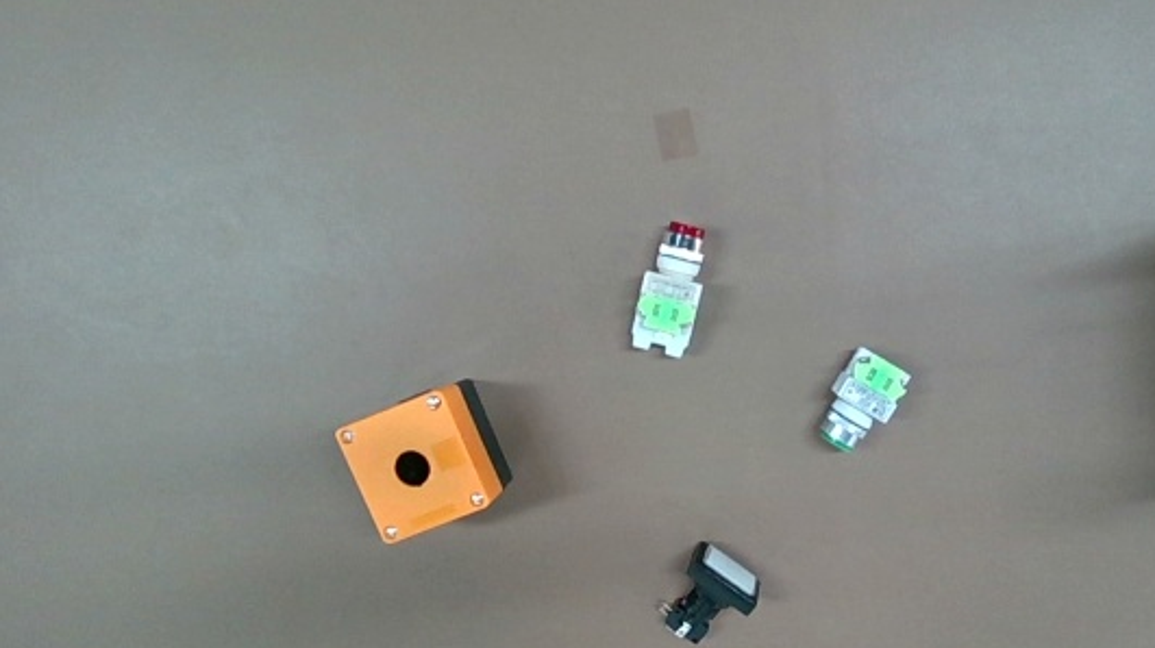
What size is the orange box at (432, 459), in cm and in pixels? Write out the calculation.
Physical size ≈ 8.8 cm
Opposite edges: (360, 490), (495, 433)
Apparent size = √((495 - 360)² + (490 - 433)²) = 147 px
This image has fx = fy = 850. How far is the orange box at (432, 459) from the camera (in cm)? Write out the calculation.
Distance from the camera = focal length × physical size / apparent size = 850 × 8.8 / 147 = 50.9 cm
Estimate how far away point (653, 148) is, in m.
0.54
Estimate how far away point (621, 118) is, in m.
0.54
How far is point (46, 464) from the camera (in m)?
0.57
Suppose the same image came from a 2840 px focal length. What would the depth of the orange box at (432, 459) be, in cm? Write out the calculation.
Distance from the camera = focal length × physical size / apparent size = 2840 × 8.8 / 147 = 170.0 cm
